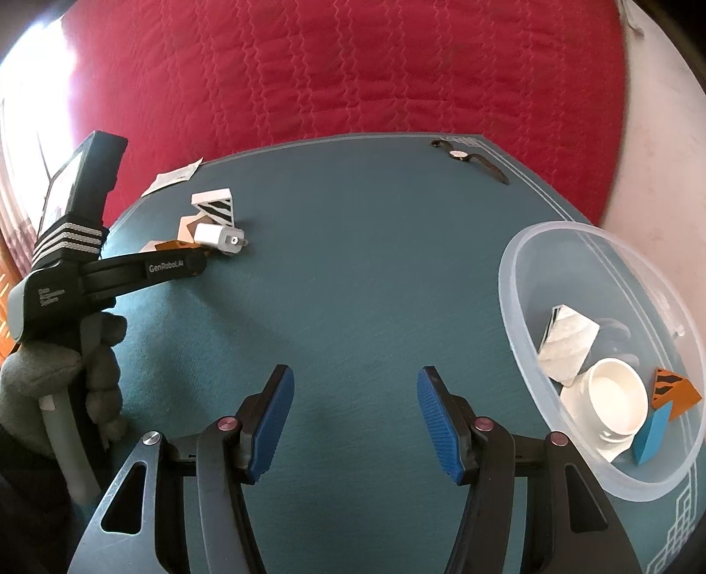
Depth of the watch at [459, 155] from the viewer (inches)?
The depth is 14.3 inches.
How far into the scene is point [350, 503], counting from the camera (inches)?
About 4.0 inches.
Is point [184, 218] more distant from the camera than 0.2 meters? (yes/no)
yes
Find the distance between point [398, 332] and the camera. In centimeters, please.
About 16.6 centimeters from the camera.
